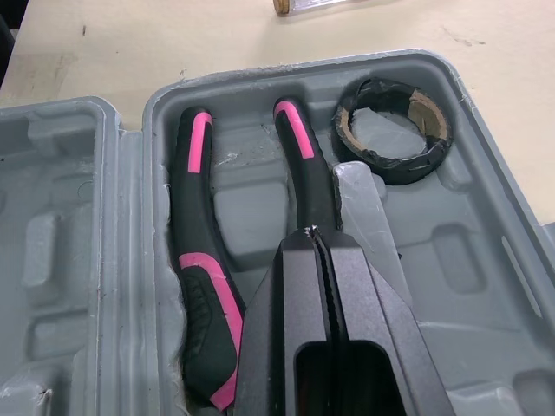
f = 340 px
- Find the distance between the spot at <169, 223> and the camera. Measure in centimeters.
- The spot at <169, 223> sits about 10.8 cm away.
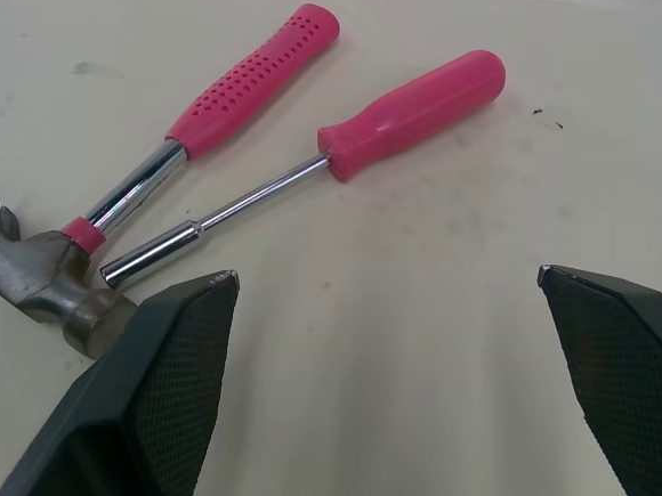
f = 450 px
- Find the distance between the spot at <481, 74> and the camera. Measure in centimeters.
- The spot at <481, 74> sits about 17.8 cm away.
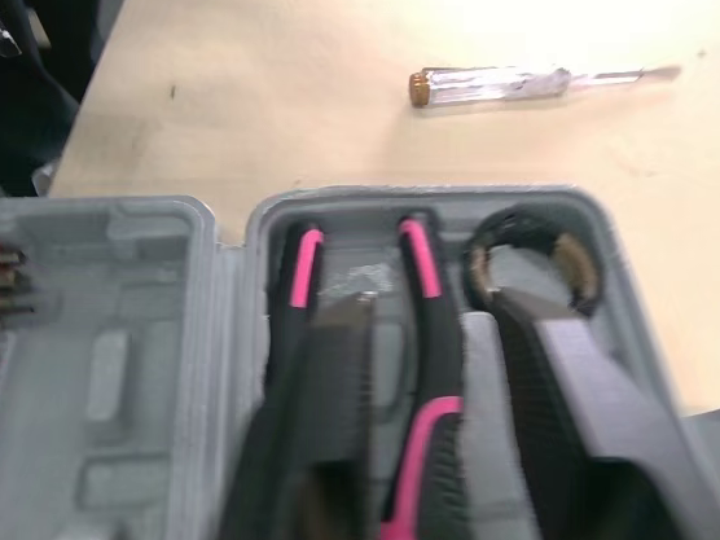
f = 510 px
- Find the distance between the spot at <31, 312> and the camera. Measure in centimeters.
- The spot at <31, 312> sits about 15.4 cm away.
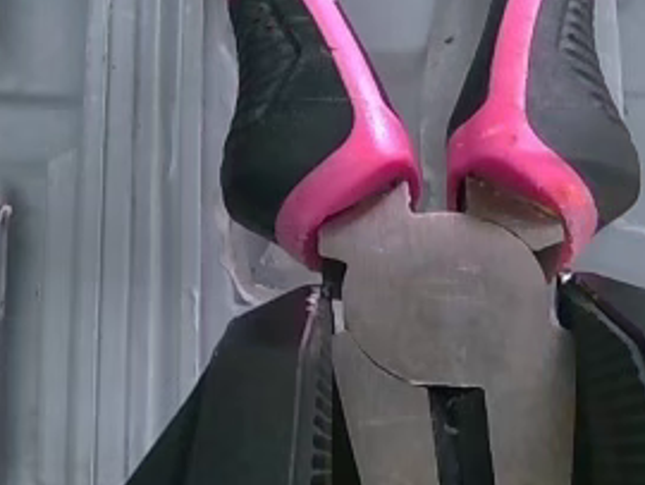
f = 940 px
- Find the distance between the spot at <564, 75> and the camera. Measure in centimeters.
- The spot at <564, 75> sits about 10.1 cm away.
